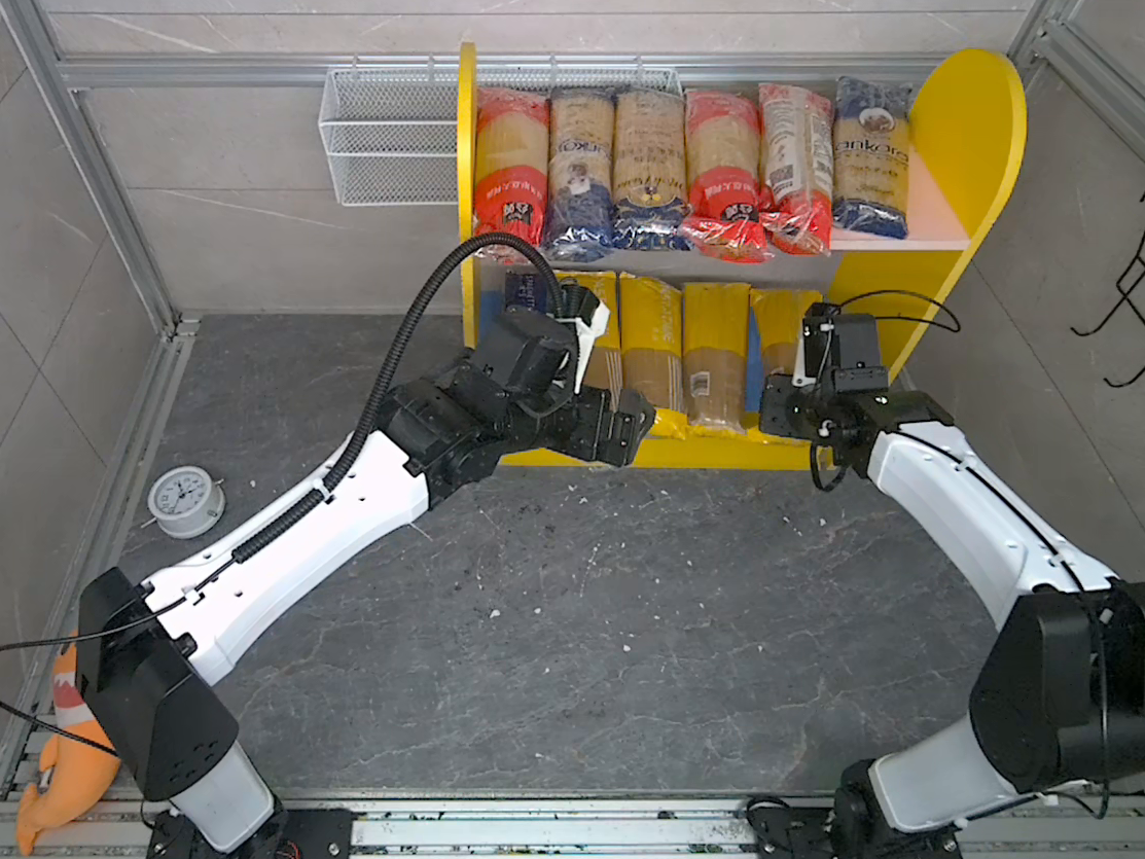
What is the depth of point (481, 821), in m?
0.782
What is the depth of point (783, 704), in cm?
84.7
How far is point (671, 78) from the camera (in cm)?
91.9
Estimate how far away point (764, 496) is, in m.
1.024
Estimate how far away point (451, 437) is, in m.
0.515
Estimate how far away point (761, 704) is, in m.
0.847
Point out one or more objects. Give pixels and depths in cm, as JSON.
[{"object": "blue Ankara spaghetti bag", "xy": [869, 146], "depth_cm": 78.1}, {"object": "blue-end Chinese spaghetti bag", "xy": [653, 205], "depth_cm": 71.6}, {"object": "pink upper shelf board", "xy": [930, 226], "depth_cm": 73.5}, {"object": "white wire basket", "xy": [381, 128], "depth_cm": 92.3}]
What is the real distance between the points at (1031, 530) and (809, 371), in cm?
24.5
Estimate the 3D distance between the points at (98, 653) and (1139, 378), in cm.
98.3
